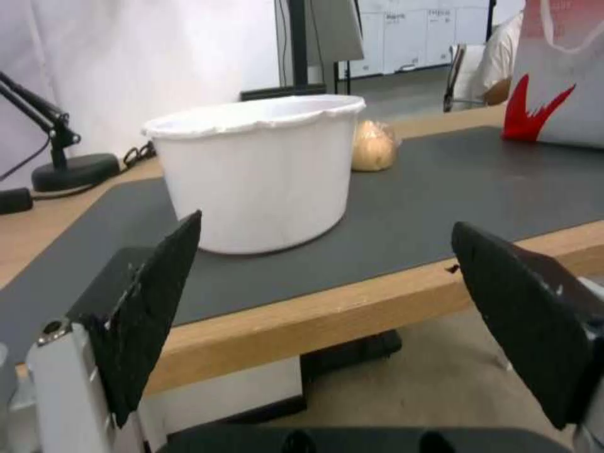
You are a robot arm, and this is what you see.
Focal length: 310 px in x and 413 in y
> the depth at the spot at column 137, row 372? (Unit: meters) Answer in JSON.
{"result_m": 0.084}
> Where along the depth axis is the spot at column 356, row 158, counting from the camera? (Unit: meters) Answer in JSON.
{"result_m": 0.465}
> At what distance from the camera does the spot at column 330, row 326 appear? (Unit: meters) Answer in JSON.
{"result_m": 0.229}
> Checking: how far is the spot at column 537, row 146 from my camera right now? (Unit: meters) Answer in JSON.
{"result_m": 0.510}
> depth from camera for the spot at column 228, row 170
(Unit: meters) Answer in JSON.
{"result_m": 0.254}
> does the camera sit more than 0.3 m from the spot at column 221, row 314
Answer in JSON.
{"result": false}
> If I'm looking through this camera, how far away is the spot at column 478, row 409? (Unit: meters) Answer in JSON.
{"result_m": 1.039}
